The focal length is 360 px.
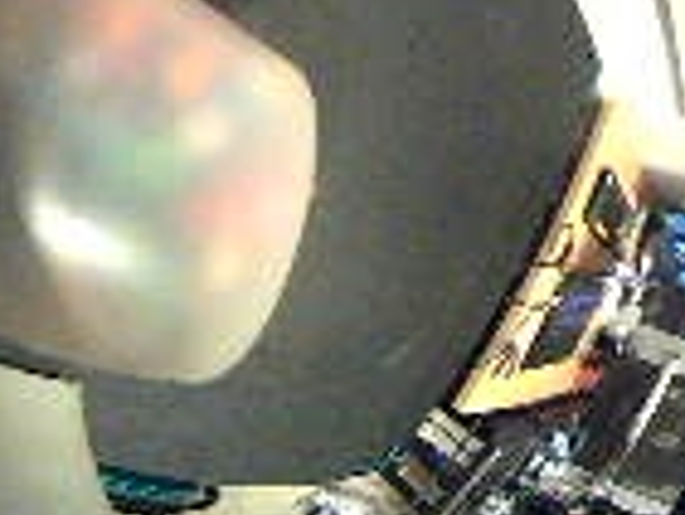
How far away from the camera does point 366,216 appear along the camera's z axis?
383 millimetres

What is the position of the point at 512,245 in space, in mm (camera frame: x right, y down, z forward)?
(257, -3, 562)

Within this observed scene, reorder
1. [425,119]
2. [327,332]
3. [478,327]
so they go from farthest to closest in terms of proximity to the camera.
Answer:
[478,327]
[327,332]
[425,119]

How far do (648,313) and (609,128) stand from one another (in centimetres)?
176.9

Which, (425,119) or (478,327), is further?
(478,327)

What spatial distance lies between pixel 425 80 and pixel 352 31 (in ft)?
0.331

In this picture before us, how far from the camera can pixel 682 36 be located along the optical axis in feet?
1.263

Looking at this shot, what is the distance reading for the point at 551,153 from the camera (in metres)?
0.525

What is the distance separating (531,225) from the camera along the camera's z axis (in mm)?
573

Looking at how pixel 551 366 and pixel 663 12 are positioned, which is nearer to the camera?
pixel 663 12

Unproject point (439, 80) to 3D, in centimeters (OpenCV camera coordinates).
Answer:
(10.2, -18.1, 35.2)

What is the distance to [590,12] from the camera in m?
0.468

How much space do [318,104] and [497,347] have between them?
0.612 meters

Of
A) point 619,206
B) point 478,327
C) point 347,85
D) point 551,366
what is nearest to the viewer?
point 347,85

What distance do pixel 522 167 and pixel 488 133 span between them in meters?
0.106

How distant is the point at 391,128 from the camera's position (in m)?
0.349

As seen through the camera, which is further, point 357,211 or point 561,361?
point 561,361

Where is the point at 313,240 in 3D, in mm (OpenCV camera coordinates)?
(-27, -15, 366)

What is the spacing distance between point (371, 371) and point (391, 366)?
0.031m

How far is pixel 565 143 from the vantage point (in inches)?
21.42

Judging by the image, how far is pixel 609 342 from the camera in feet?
3.960

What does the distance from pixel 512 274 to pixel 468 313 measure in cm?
10.2

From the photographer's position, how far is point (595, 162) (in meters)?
0.670
